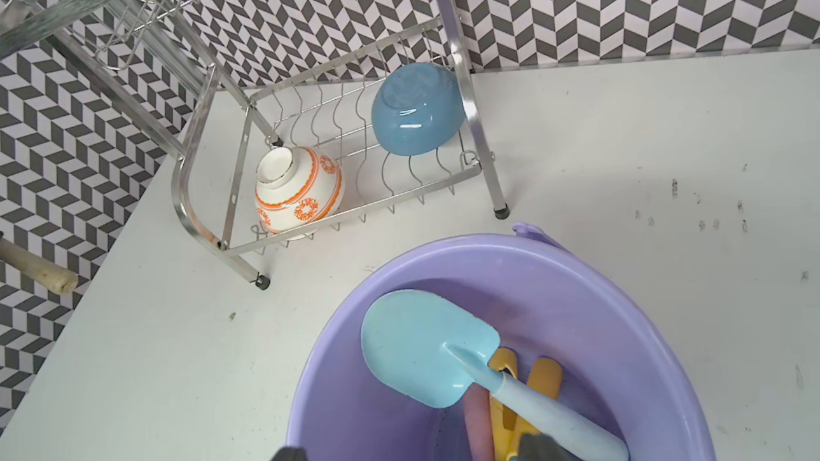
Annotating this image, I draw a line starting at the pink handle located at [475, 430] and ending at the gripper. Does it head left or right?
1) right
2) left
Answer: 2)
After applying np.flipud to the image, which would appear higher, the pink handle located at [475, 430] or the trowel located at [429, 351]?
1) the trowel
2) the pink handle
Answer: 2)
